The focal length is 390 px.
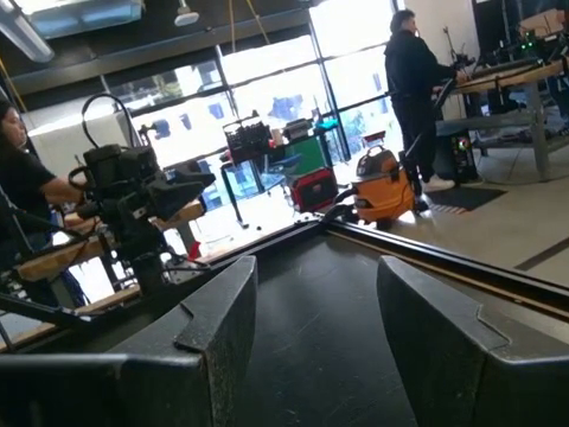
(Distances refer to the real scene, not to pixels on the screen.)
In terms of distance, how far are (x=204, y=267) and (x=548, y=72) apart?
3843 millimetres

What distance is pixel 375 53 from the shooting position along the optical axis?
4.942 metres

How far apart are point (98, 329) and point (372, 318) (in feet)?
1.534

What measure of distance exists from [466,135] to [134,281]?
4.214m

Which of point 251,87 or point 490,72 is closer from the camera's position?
point 490,72

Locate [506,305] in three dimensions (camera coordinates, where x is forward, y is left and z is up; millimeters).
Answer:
(400, -234, -97)

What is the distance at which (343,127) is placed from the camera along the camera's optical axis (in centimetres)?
490.3

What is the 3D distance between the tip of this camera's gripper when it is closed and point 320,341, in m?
0.347

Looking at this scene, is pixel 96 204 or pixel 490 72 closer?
pixel 96 204

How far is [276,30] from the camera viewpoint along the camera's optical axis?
4.537 metres

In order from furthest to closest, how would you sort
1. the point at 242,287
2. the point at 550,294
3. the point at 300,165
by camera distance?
the point at 300,165, the point at 550,294, the point at 242,287

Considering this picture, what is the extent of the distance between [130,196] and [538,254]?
8.428 feet

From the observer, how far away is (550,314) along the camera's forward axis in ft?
1.204

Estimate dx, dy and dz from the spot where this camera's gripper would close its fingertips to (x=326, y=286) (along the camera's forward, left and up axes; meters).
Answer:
(0.450, -0.048, -0.087)

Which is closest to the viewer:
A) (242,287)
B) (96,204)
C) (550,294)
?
(242,287)

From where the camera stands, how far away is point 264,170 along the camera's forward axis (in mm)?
4244

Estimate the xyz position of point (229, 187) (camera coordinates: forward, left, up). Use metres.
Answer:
(4.241, 0.599, 0.279)

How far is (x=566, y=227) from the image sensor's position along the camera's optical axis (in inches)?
101.76

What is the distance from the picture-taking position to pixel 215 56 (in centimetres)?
435.3

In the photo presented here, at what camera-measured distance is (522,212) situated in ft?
9.857

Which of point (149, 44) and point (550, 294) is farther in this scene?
point (149, 44)

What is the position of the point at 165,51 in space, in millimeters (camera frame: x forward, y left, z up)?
(4165, 1282, 1745)

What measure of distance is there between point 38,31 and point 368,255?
3.911 meters

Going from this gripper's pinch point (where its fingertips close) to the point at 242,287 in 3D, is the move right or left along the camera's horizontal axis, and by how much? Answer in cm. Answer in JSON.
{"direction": "left", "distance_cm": 2.2}

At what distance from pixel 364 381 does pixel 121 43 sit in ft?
14.762

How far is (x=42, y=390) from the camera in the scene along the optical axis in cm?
3.5

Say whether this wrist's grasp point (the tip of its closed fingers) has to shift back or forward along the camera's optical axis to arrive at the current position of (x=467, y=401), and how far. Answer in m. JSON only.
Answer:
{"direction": "back", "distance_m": 0.046}
